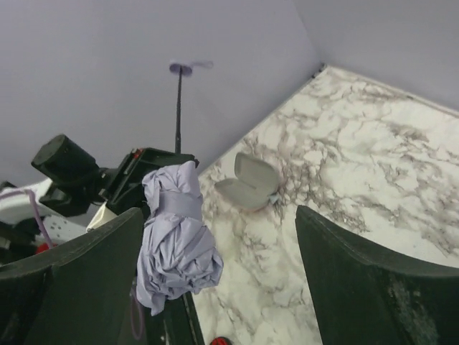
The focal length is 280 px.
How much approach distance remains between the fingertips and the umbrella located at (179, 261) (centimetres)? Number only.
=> 2.9
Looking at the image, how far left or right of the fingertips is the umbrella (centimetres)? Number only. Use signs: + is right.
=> -4.3
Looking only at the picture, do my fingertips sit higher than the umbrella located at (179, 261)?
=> yes
